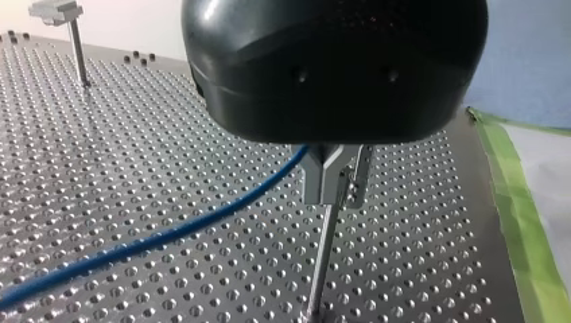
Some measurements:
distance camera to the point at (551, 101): 688mm
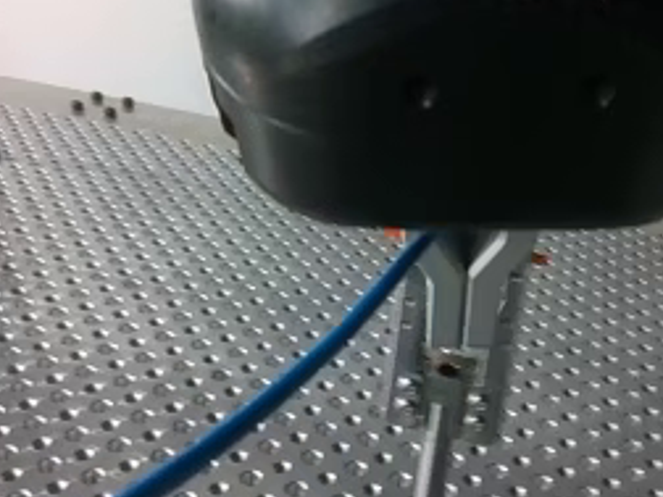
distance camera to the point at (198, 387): 388mm
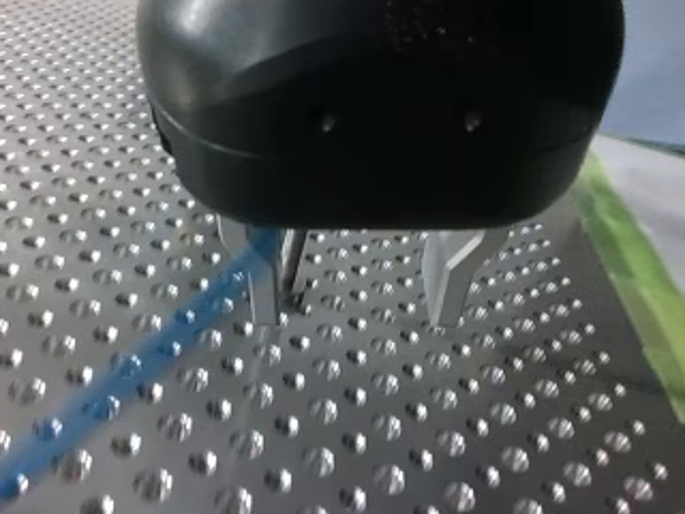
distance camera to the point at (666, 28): 886mm
